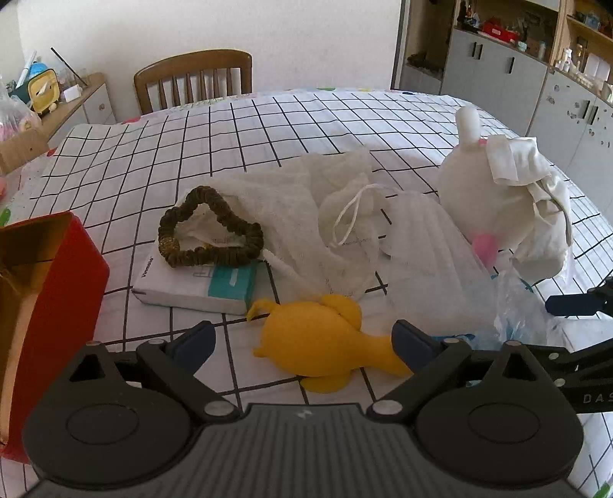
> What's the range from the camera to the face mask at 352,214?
Relative to the camera, the face mask at 352,214 sits at a depth of 22.5 cm.
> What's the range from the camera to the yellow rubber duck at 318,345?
Relative to the camera, the yellow rubber duck at 318,345 sits at a depth of 15.3 cm.
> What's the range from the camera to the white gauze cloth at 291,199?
Relative to the camera, the white gauze cloth at 291,199 sits at a depth of 20.5 cm.
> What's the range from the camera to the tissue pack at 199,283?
Relative to the camera, the tissue pack at 199,283 sits at a depth of 18.1 cm.
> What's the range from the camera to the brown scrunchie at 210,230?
Relative to the camera, the brown scrunchie at 210,230 sits at a depth of 19.6 cm.
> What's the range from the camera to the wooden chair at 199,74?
Relative to the camera, the wooden chair at 199,74 sits at a depth of 87.3 cm.
